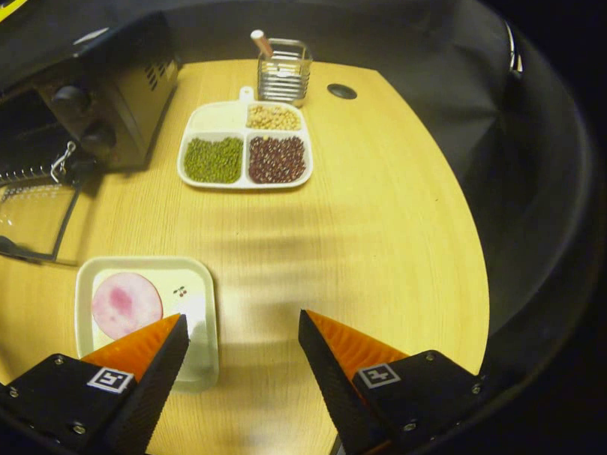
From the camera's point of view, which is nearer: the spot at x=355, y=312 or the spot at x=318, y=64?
The spot at x=355, y=312.
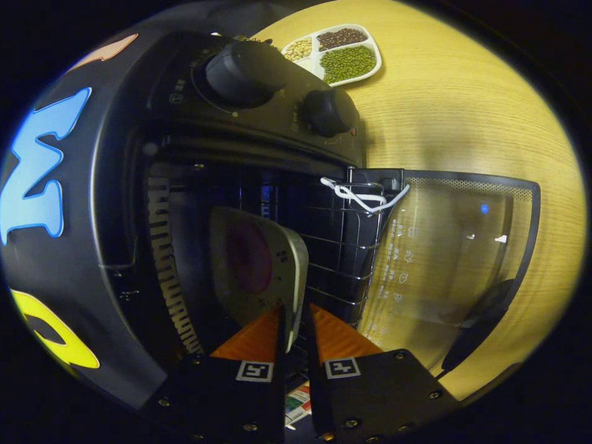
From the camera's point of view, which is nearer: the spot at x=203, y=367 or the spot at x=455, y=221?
The spot at x=203, y=367.
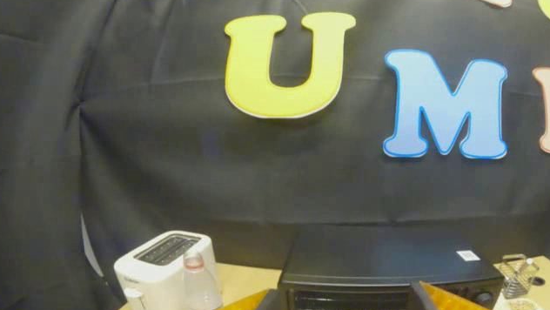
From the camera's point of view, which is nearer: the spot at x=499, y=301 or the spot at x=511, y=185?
The spot at x=499, y=301.
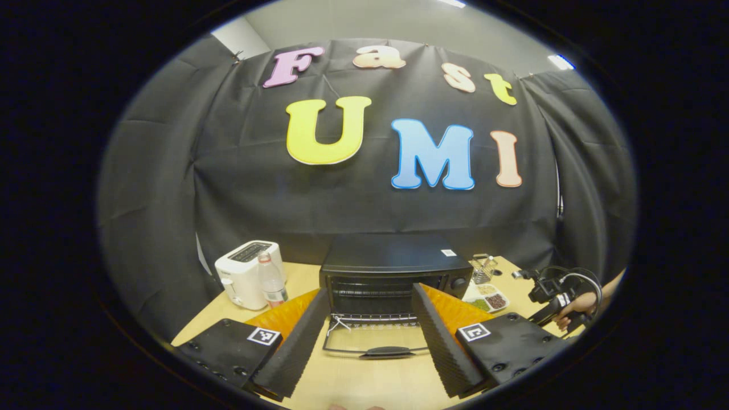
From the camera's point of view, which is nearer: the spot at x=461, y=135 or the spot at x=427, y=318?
The spot at x=427, y=318.
